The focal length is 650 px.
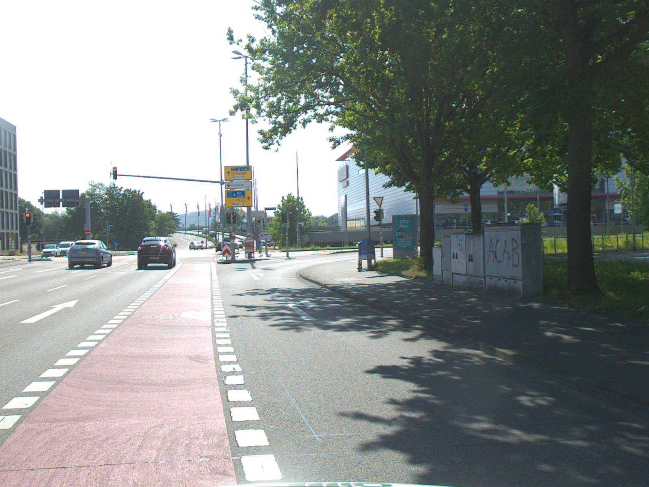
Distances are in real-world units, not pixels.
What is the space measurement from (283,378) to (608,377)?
3.46m

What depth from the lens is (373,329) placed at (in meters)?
11.2

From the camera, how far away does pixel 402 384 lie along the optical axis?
7.01m

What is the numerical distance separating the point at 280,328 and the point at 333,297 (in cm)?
652

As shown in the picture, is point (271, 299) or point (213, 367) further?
point (271, 299)

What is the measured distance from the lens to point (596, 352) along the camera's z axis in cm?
830

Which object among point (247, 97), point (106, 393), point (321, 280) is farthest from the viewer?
point (247, 97)

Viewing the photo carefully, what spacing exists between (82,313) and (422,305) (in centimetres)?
727

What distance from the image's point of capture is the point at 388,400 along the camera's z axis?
6323 millimetres

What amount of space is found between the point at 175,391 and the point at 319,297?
11402 millimetres

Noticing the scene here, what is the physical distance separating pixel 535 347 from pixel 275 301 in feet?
29.1

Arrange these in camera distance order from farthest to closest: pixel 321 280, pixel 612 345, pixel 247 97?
1. pixel 247 97
2. pixel 321 280
3. pixel 612 345

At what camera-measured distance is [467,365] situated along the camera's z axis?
802 centimetres

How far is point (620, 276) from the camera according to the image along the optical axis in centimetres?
1669

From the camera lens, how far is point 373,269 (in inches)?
1141

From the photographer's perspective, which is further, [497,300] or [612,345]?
[497,300]

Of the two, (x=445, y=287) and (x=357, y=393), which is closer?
(x=357, y=393)

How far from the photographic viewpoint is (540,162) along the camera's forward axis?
36.6 metres

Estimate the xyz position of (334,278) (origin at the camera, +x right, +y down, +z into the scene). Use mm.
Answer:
(353, 1250, 24671)

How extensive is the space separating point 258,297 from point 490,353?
9964 mm

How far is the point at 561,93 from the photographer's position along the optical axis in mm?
12463

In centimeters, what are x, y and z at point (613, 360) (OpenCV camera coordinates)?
(337, 131, 776)

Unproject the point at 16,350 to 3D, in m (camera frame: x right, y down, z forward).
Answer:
(-4.24, 1.40, 8.91)
